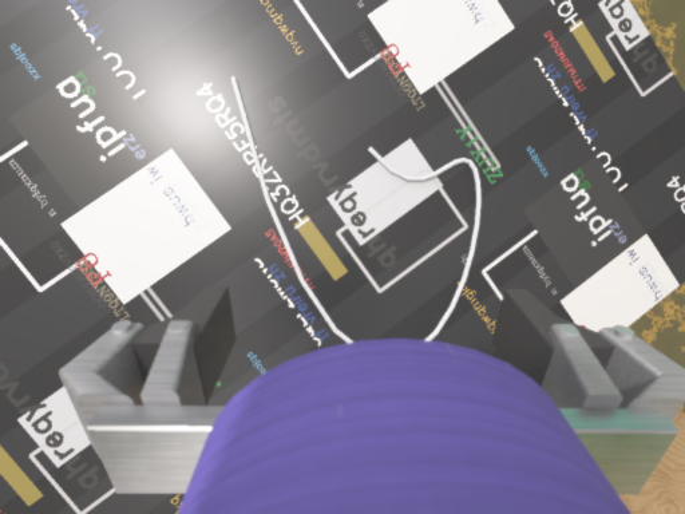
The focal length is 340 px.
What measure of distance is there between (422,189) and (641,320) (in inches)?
49.08

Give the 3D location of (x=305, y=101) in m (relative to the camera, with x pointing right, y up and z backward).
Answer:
(-0.024, 0.101, -0.222)

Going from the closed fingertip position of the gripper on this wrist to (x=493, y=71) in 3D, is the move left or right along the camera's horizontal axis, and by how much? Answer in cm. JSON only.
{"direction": "right", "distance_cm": 9.5}

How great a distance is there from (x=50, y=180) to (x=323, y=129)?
0.171 m

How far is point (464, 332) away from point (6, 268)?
0.964ft

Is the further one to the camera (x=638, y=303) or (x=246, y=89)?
(x=638, y=303)

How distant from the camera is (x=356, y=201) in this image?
22.7 centimetres

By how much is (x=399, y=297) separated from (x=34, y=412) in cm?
24.0

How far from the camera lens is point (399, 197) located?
230 millimetres

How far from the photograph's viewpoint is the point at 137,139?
21.3cm

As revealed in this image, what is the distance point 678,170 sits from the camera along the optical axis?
24.8cm

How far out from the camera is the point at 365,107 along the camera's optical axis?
0.226 m

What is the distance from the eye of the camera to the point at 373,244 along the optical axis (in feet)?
0.750

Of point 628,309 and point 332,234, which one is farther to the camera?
point 628,309

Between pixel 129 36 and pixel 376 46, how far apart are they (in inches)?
6.12

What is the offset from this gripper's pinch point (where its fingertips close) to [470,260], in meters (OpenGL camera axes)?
(0.078, 0.019, -0.109)

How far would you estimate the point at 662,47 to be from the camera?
106.0cm

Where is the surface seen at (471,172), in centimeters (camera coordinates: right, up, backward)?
(8.8, 5.8, -23.4)

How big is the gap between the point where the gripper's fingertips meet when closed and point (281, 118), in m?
0.155

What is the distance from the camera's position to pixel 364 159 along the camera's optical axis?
22.7 centimetres

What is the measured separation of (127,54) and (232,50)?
6.3 cm

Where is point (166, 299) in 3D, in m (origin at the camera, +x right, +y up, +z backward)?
(-0.112, -0.027, -0.217)

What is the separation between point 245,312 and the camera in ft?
0.727

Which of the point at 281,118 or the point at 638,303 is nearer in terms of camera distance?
the point at 281,118
